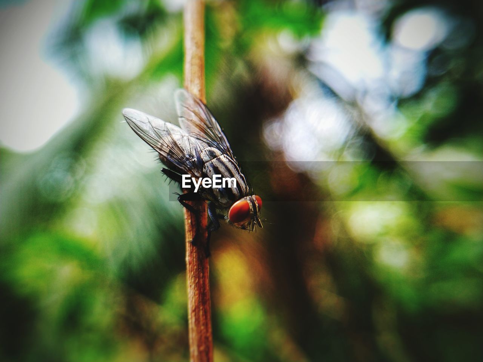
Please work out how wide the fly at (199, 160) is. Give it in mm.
4 mm

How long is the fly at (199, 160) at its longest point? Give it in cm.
1 cm

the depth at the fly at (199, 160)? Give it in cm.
2 cm

